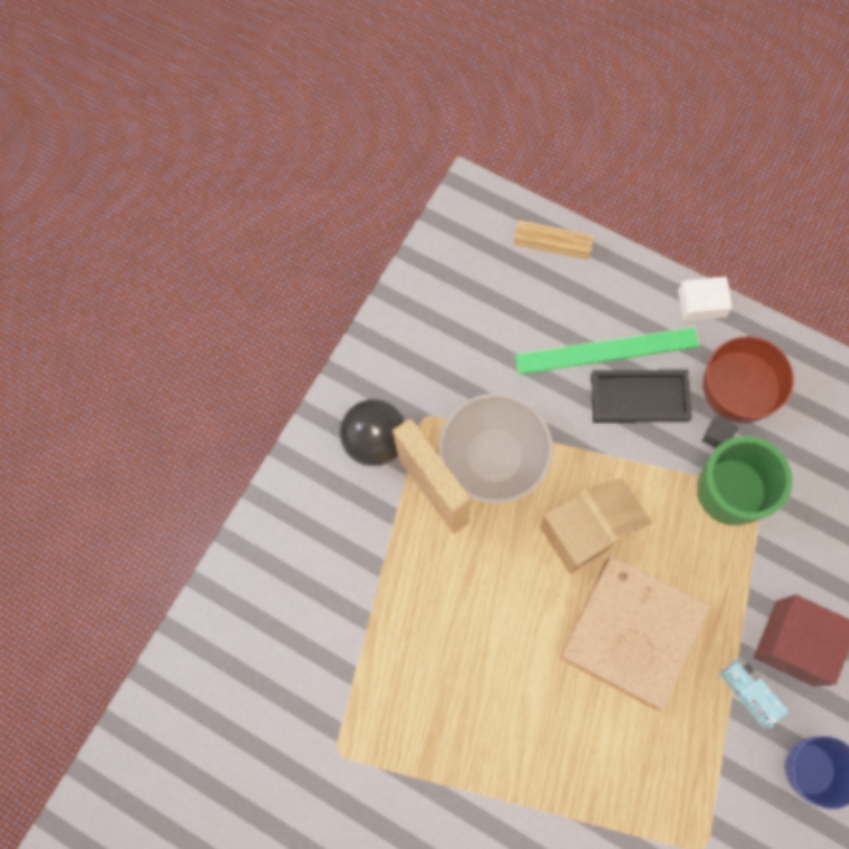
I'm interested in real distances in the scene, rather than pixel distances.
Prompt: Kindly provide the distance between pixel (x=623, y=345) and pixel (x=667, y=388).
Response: approx. 5.2 cm

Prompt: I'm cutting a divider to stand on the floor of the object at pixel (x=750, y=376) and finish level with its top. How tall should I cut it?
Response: approx. 2.7 cm

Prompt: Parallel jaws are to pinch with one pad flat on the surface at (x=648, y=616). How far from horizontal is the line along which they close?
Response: approx. 90 deg

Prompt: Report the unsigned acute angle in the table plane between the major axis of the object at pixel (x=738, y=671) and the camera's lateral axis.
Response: approx. 52 deg

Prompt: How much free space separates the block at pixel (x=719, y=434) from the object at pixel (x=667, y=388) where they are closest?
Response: approx. 1.6 cm

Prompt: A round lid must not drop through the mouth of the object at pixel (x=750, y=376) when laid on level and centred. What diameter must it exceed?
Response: approx. 6.9 cm

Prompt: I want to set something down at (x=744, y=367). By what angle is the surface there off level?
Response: approx. 0 deg

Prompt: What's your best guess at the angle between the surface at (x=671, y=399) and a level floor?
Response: approx. 1 deg

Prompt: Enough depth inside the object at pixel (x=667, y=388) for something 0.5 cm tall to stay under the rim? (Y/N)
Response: Y

